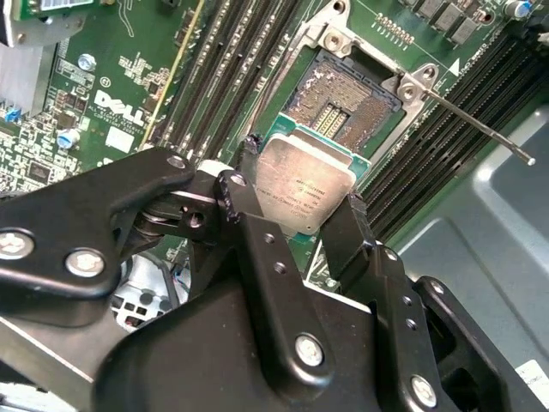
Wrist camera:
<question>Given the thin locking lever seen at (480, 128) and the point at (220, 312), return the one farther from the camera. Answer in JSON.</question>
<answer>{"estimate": "thin locking lever seen at (480, 128)"}</answer>
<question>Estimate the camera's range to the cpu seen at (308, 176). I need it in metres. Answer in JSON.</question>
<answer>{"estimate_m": 0.140}</answer>
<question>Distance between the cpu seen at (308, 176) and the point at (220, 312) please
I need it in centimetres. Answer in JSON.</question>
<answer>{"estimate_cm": 8.3}</answer>
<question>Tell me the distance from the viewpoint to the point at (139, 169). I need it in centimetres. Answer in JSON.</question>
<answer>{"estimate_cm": 9.5}</answer>
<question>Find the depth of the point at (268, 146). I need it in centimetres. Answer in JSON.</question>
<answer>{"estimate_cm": 13.3}</answer>
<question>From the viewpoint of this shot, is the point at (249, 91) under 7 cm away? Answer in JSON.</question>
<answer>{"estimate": false}</answer>
